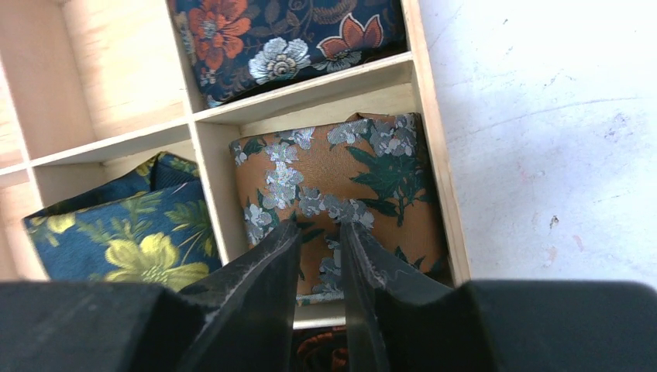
The fabric @ <126, 232> sideways from the fingers: how far? Best guess: 91mm left.
The gripper needs to line up with the orange flower @ <218, 25>; what side-to-side move does that take? That's 43mm left.
How deep is the wooden tray @ <101, 101> relative to the fingertips, in the gripper's pointing direction? 108mm more.
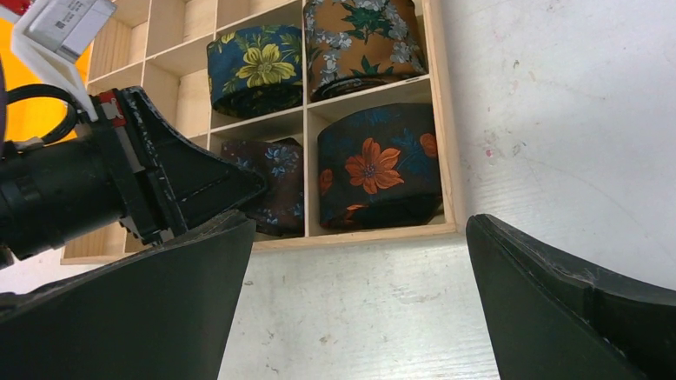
The orange flower @ <369, 167> sideways from the fingers: how far? Best guess: 6mm right.
How deep is the fabric @ <361, 28> relative to the fingertips, in the gripper's pointing direction? 190mm more.
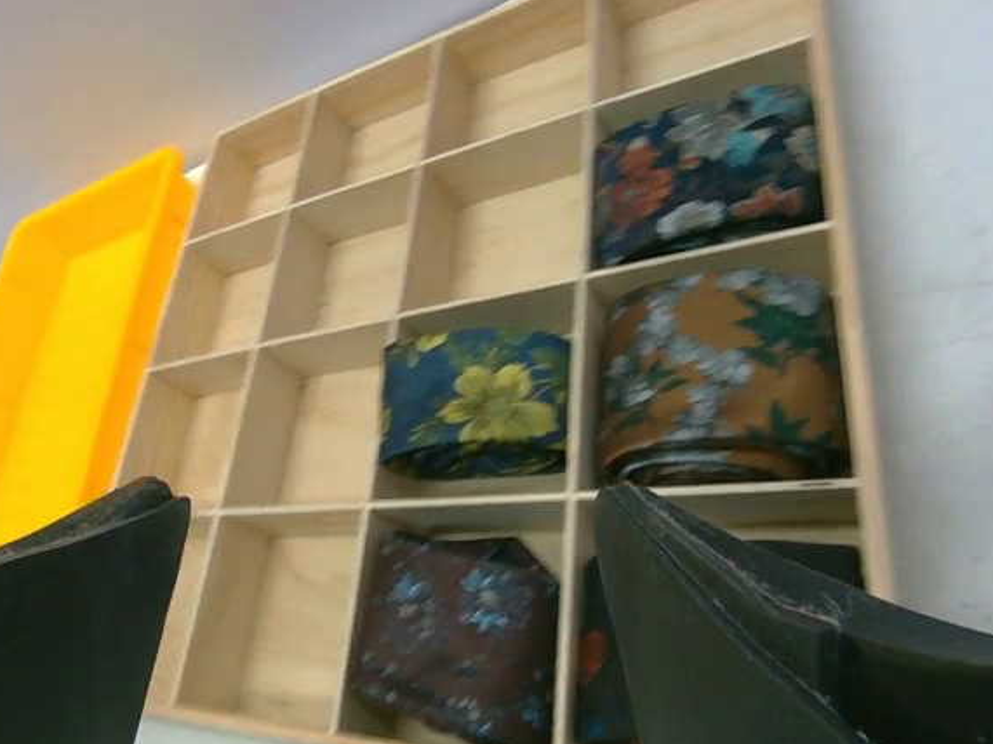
The fabric @ <706, 169> sideways from the fingers: how far? Best guess: 140mm right.
How deep is the fabric @ <706, 169> relative to the fingertips, in the gripper's pointing direction? 214mm more.
